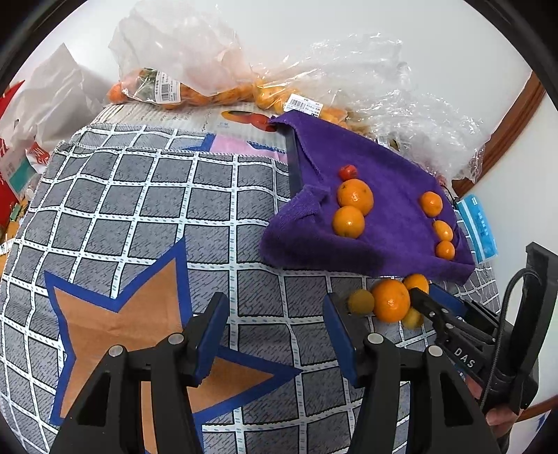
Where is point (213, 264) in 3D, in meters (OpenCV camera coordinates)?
(-0.045, 0.016, 0.149)

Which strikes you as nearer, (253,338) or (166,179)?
(253,338)

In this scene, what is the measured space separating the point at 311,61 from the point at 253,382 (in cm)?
39.9

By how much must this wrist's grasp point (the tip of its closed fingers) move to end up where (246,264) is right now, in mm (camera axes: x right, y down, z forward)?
(-21, -19, 23)

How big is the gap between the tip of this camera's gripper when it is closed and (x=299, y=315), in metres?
0.038

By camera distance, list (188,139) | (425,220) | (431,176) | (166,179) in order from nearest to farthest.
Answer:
(166,179) → (188,139) → (425,220) → (431,176)

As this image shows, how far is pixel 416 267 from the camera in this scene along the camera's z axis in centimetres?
19.5

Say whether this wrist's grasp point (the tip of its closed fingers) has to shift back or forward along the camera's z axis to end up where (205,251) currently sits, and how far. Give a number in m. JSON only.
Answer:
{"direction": "forward", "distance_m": 0.023}

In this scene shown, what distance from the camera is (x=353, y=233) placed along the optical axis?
18.4cm

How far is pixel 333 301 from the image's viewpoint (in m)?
0.101

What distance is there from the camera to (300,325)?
15.2 centimetres

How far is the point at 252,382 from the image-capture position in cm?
11.5

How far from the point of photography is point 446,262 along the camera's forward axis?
0.675 feet

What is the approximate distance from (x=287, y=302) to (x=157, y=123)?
252 millimetres

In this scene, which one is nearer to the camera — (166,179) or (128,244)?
(128,244)

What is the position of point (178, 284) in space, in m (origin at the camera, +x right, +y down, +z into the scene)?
(-0.066, 0.028, 0.133)

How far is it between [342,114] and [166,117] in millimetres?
279

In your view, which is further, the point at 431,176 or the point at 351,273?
the point at 431,176

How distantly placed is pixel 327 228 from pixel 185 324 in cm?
14.2

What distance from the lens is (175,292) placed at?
129mm

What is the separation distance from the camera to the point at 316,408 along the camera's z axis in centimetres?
11.5

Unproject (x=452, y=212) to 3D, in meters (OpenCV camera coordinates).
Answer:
(0.330, -0.056, 0.297)

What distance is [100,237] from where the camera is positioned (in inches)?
5.03

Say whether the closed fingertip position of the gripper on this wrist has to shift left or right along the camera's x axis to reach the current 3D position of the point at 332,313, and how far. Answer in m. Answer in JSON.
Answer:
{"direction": "right", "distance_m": 0.027}

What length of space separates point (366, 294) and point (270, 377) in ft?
0.329

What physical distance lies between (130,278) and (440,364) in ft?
0.580

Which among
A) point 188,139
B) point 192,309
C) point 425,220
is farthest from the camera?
point 425,220
